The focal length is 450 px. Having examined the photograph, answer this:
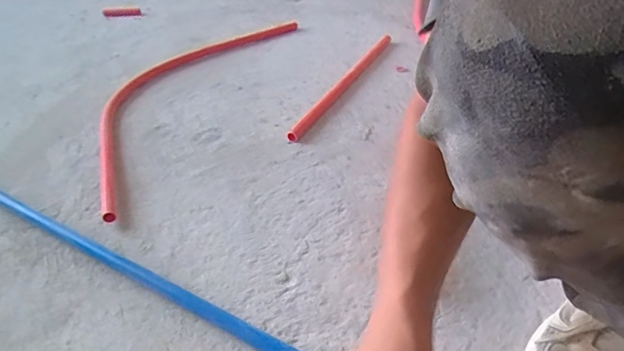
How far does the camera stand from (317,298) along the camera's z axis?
0.556 meters

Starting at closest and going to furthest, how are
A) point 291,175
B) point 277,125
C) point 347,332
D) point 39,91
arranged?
1. point 347,332
2. point 291,175
3. point 277,125
4. point 39,91

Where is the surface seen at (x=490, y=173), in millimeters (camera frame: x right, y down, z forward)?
(66, -1, 168)

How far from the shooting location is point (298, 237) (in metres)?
0.640

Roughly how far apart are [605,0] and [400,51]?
103.2 cm

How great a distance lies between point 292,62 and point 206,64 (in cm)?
21.7

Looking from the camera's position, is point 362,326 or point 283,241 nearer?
point 362,326

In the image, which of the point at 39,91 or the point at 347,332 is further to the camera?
the point at 39,91

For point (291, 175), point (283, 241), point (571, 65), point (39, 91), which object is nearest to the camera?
point (571, 65)

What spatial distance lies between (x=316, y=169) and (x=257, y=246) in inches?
7.33

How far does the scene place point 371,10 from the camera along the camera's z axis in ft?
4.606

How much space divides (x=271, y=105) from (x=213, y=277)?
44.8 centimetres

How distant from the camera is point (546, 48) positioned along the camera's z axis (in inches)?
5.23

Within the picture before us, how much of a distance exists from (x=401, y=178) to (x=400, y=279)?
91 mm

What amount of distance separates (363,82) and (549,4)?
88.4 cm

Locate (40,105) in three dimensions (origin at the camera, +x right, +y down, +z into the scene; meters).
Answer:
(-0.646, -0.167, 1.078)

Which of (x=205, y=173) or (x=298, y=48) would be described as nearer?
(x=205, y=173)

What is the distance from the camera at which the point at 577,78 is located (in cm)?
13.0

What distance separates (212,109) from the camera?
0.950m

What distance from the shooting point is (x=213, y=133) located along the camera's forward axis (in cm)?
87.5

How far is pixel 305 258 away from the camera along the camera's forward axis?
60.8cm

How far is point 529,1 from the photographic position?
13.8 centimetres

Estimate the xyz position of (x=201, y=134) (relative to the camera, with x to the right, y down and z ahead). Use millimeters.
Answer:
(-214, -79, 875)
